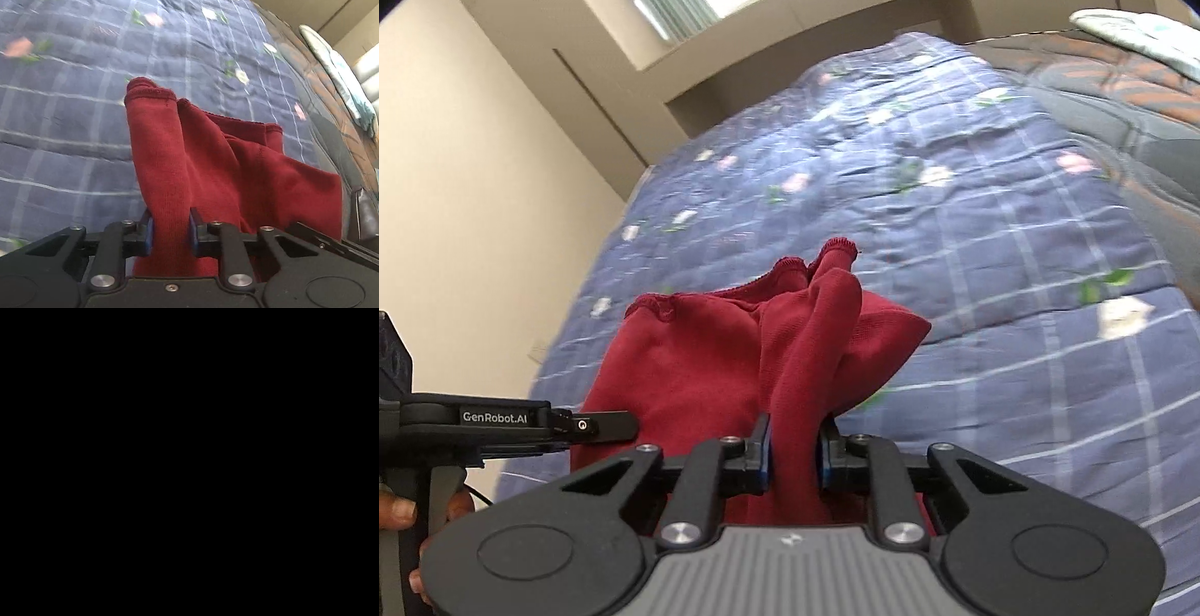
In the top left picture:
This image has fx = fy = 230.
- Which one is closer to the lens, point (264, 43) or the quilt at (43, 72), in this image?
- The quilt at (43, 72)
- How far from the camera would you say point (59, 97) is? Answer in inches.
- 11.3 inches
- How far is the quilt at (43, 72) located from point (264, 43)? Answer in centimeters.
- 60.4 centimeters
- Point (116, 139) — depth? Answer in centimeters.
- 30.1 centimeters
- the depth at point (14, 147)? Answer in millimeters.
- 228 millimeters
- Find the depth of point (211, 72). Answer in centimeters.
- 44.2 centimeters
